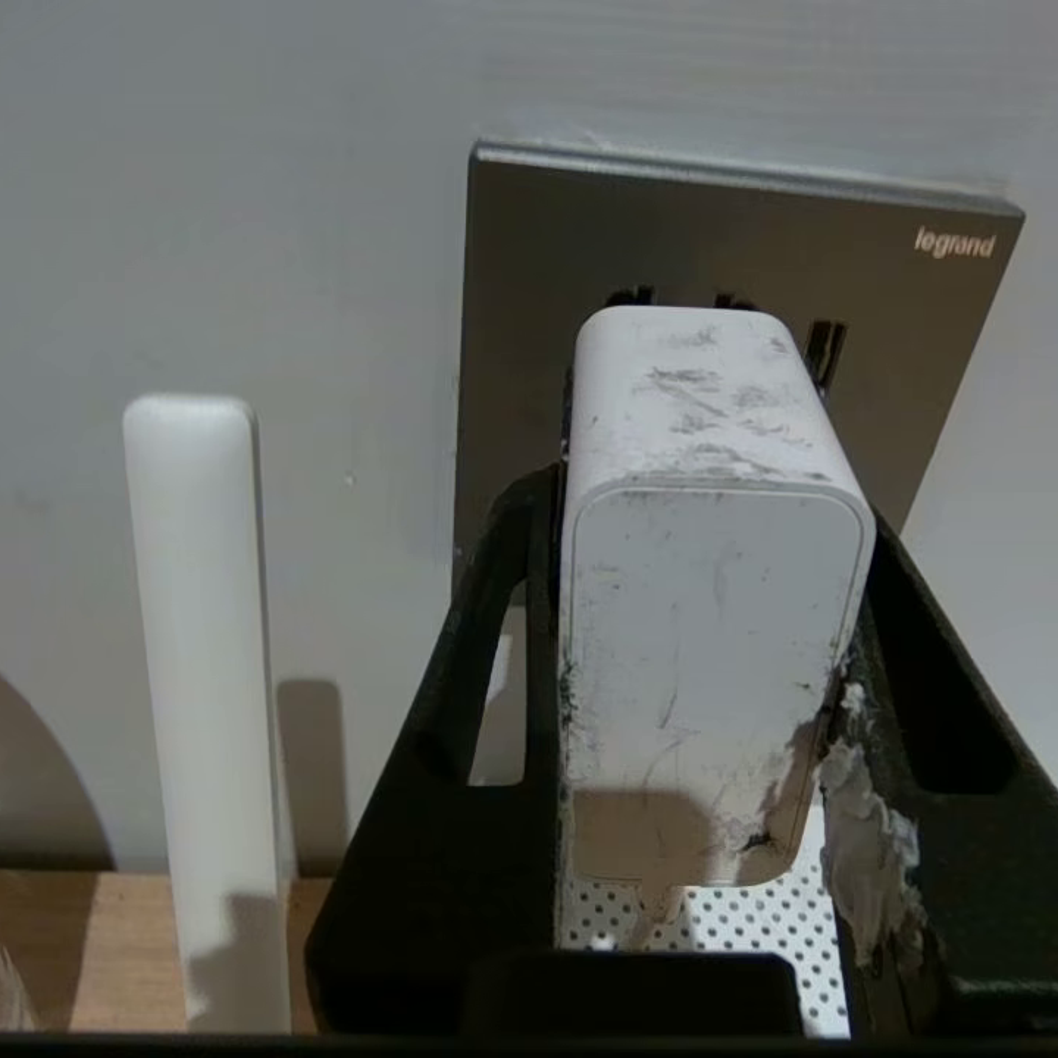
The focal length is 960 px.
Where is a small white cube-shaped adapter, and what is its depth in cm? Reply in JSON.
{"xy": [710, 588], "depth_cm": 9.3}
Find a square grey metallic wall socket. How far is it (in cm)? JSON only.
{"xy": [735, 250], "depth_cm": 14.7}
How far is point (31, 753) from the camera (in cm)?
22.8
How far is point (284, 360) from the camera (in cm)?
16.7
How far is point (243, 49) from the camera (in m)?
0.137
